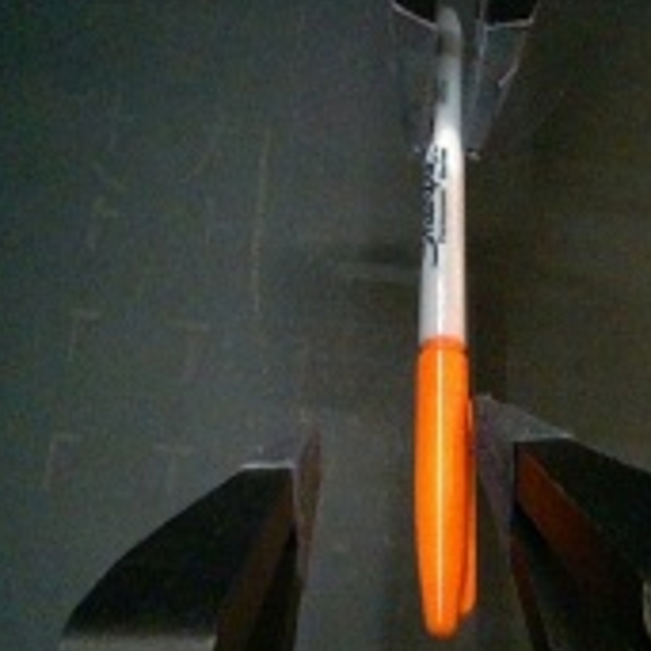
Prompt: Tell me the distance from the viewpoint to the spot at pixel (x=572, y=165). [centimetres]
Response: Seen from the camera, the spot at pixel (x=572, y=165) lies at a depth of 25.9 centimetres.

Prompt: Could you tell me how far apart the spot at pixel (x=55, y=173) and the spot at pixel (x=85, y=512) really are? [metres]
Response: The estimated distance from the spot at pixel (x=85, y=512) to the spot at pixel (x=55, y=173) is 0.115 metres.

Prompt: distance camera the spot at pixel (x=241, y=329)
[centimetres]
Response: Measured from the camera, the spot at pixel (x=241, y=329) is 24.5 centimetres away.

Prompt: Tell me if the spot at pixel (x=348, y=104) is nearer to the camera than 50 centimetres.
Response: yes

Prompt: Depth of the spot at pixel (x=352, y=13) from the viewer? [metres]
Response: The range from the camera to the spot at pixel (x=352, y=13) is 0.288 metres.

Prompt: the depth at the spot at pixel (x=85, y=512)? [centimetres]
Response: From the lens, the spot at pixel (x=85, y=512) is about 22.8 centimetres away.

